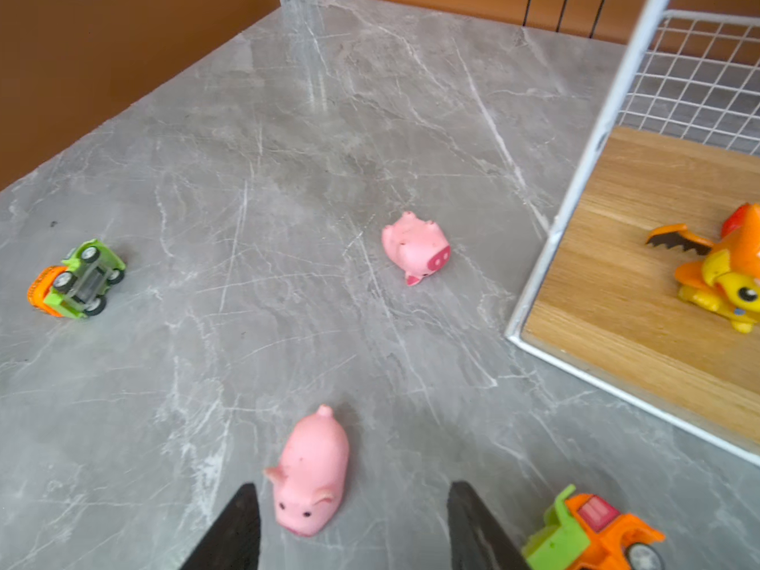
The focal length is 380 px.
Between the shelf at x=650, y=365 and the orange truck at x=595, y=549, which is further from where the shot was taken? shelf
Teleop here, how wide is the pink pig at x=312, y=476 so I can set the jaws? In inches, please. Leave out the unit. 1.2
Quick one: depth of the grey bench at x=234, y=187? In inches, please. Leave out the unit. 12.4
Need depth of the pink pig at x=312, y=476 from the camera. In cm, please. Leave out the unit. 16.5
